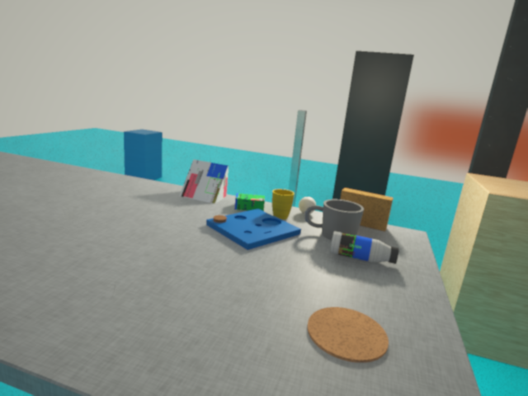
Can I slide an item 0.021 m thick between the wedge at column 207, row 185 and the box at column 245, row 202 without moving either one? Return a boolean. True
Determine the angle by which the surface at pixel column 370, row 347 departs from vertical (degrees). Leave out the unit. 90
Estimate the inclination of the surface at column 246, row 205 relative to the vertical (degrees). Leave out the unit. 0
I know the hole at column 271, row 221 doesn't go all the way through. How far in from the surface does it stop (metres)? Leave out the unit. 0.006
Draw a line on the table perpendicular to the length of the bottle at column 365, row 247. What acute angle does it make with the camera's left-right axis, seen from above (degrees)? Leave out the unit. 73
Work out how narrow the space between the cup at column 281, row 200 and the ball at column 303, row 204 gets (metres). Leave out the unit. 0.032
